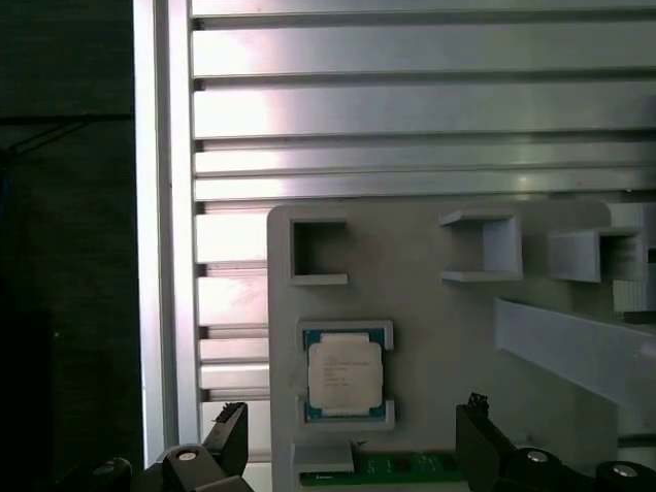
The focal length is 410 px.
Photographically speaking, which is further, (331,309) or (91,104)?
(91,104)

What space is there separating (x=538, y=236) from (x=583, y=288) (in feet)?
0.142

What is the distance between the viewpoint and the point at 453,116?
10.38 inches

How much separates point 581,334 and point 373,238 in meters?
0.123

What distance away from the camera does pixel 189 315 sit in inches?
10.22

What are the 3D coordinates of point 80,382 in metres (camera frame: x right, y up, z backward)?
(-0.667, -0.367, -1.085)

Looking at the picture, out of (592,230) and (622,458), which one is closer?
(592,230)

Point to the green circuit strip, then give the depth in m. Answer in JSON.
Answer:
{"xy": [390, 467], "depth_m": 0.236}

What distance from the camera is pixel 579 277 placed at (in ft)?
0.752

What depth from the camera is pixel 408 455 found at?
249 mm

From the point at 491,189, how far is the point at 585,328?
0.118 m

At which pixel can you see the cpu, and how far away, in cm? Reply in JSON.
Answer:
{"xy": [346, 374], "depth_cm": 23.7}

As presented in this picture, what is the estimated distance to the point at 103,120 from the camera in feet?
3.333

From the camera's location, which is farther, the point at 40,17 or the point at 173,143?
the point at 40,17

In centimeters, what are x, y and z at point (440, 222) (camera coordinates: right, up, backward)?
(6.9, 1.5, -25.2)

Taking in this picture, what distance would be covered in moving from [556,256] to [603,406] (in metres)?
0.102

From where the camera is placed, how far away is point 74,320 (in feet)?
3.583

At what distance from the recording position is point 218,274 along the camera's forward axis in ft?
0.865

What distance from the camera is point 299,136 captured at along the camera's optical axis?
0.866ft
